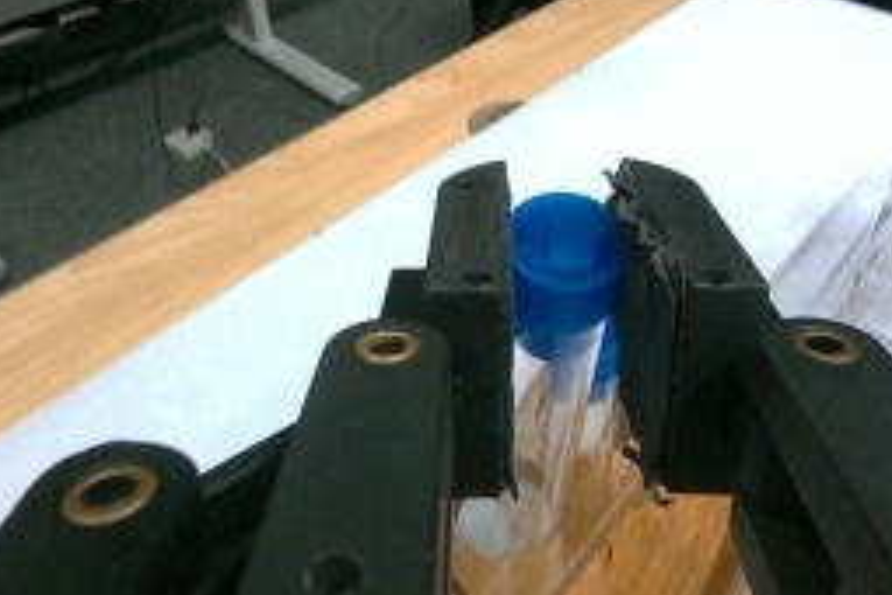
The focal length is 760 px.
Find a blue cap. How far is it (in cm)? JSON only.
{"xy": [568, 264], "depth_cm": 9.9}
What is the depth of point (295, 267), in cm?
33.4
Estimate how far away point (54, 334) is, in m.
0.331
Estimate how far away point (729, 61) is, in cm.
46.9
